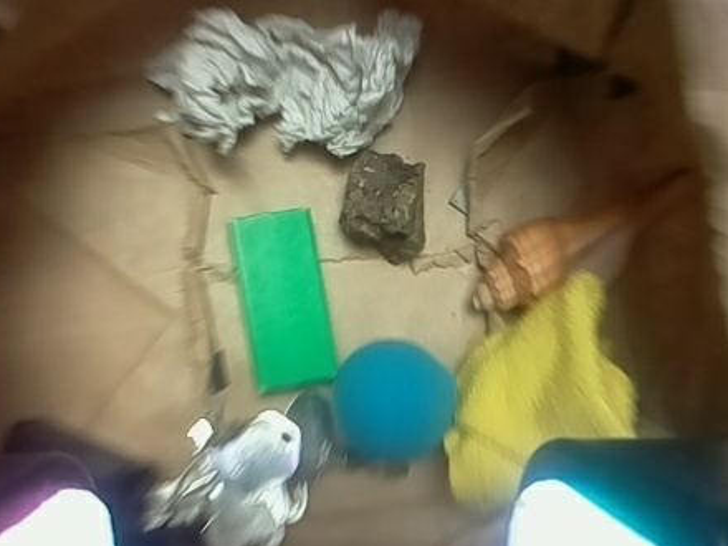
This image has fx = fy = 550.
Prompt: Horizontal position check: is the green block @ x=283, y=300 right or left of the teal ball in the image?
Response: left

Prompt: Using the teal ball as the anchor, which vertical direction in the image is the green block @ x=283, y=300? Answer up or down.
Response: up

Prompt: Taking the paper-lined bin @ x=43, y=306 as the fixed target, in which direction, right or left, must the teal ball travel within the frame?
Response: left

Prompt: To bring the teal ball over to the paper-lined bin @ x=43, y=306, does the robot need to move it down or up in the image?
Response: up

Prompt: Can you confirm whether the green block @ x=283, y=300 is wider than 0.05 m? Yes or no?
Response: No.

